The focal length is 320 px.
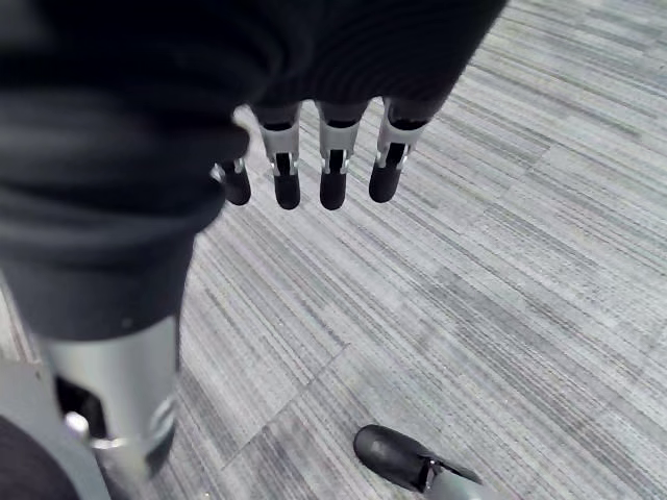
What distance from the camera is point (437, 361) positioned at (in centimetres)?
52.6

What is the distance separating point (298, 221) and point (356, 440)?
1.392 ft

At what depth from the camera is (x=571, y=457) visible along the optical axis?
0.45 meters

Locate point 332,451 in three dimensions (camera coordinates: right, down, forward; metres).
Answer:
(0.010, 0.282, 0.505)

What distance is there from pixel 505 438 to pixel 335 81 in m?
0.55

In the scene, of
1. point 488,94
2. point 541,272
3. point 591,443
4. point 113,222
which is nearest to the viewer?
point 113,222

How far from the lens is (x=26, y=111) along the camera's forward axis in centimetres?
5.0

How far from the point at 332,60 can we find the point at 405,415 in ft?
1.73

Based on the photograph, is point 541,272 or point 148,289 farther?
point 541,272

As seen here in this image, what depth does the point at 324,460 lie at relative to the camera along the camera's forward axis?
0.50 m

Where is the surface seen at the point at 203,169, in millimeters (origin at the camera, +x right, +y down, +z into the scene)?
(-25, -21, 67)

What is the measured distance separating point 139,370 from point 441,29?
107mm

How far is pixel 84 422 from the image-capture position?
3.60 inches

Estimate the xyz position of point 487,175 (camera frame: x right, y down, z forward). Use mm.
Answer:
(322, -186, 654)

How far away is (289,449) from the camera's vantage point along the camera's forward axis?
518 millimetres

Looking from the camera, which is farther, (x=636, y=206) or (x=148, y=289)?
(x=636, y=206)

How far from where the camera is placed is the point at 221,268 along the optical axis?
0.69 metres

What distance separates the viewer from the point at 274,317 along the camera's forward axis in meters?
0.61

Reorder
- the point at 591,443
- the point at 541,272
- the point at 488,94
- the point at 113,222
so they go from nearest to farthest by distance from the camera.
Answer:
the point at 113,222
the point at 591,443
the point at 541,272
the point at 488,94

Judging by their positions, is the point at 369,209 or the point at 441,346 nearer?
the point at 441,346

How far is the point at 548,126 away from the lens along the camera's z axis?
0.68 m

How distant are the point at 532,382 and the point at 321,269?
38.7 cm

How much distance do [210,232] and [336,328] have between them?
37.5 cm
